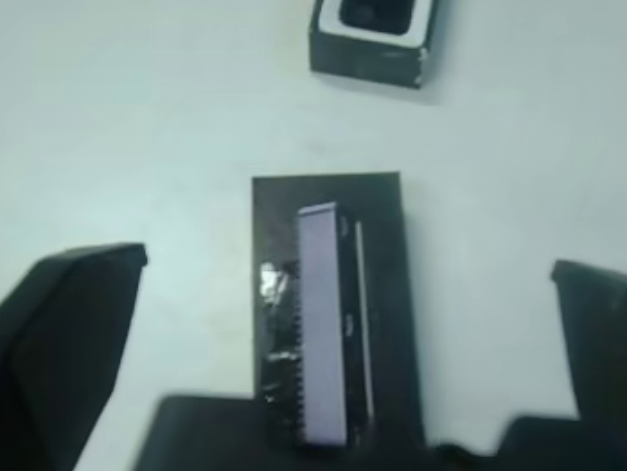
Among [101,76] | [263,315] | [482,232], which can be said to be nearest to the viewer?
[263,315]

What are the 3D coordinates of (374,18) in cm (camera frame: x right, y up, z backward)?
(2.5, 8.6, -22.6)

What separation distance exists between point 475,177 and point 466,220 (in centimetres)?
2.0

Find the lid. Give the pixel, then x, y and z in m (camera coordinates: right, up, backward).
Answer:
(333,308), at (0.006, -0.024, -0.173)

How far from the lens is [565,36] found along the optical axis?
0.25m

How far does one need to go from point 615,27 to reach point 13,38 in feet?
0.88

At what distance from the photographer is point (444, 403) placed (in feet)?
0.61

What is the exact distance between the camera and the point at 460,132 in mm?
229

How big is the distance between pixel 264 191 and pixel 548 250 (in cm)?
11.4

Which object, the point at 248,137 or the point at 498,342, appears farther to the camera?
the point at 248,137

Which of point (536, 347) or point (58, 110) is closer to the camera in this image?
point (536, 347)

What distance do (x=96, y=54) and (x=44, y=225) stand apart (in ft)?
0.27

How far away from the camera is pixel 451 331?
0.20 meters

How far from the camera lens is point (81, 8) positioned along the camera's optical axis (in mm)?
261

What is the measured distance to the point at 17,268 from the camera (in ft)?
0.71

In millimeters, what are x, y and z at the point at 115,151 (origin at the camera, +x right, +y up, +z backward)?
(-81, 34, -232)

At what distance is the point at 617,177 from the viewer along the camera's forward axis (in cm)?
21.8

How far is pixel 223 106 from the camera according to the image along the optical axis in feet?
0.78
